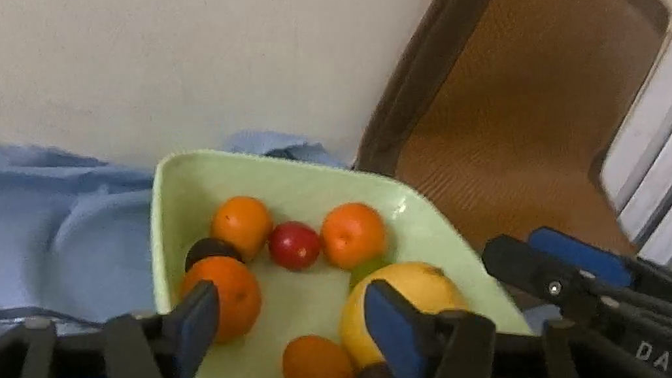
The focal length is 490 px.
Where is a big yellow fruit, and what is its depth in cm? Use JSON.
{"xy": [423, 284], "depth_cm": 20.5}
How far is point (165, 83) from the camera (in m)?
0.283
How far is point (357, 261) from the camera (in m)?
0.278
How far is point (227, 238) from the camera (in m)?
0.251
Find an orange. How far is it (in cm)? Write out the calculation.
Location: (238, 288)
Opposite edges: (197, 261), (250, 329)
Span in pixels = sqrt((250 - 197)^2 + (329 - 261)^2) = 86 px
True span ≈ 3.7 cm
Depth = focal length * true span / span in pixels = 490 * 3.7 / 86 = 21.1 cm
